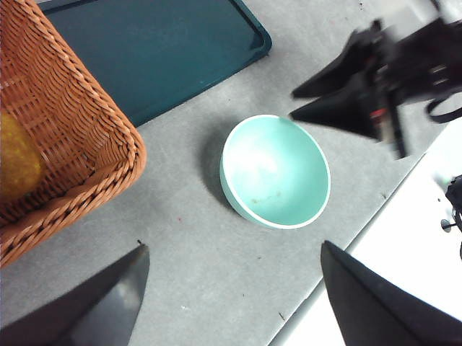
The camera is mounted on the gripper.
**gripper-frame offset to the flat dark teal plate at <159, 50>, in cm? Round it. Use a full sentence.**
Measured from the fingertips in the gripper's frame, the flat dark teal plate at <159, 50> lies 9 centimetres left, 7 centimetres up and 30 centimetres forward.

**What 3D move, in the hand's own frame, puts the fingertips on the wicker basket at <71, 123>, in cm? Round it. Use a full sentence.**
The displacement from the fingertips to the wicker basket at <71, 123> in the end-effector frame is 15 centimetres left, 1 centimetre up and 19 centimetres forward.

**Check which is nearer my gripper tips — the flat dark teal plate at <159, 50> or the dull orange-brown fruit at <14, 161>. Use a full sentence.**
Looking at the flat dark teal plate at <159, 50> and the dull orange-brown fruit at <14, 161>, the one closer to the robot's fingers is the dull orange-brown fruit.

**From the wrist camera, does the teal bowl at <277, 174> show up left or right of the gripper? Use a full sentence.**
To bring the tool in line with the teal bowl at <277, 174>, nudge it right.

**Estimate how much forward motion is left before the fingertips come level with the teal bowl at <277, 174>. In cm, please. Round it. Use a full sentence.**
To be level with the teal bowl at <277, 174>, the gripper must still advance 26 centimetres.

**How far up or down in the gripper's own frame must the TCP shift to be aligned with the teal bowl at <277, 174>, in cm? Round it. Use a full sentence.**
For the arm to point straight at the teal bowl at <277, 174>, its up/down shift in the gripper's frame is 7 centimetres down.

